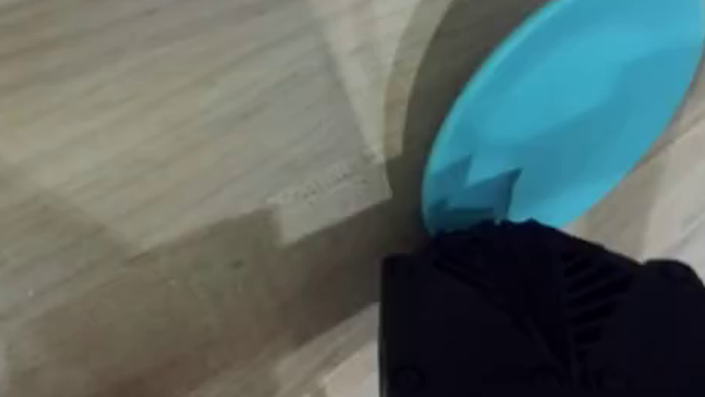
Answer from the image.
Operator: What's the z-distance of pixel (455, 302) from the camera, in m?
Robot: 0.147 m
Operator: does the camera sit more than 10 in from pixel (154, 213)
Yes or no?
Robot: No
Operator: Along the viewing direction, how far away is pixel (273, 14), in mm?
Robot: 127 mm
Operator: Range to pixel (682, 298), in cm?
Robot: 14.4 cm
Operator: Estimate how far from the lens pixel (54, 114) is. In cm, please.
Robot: 10.8 cm
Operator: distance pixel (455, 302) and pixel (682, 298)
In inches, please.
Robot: 2.3 in
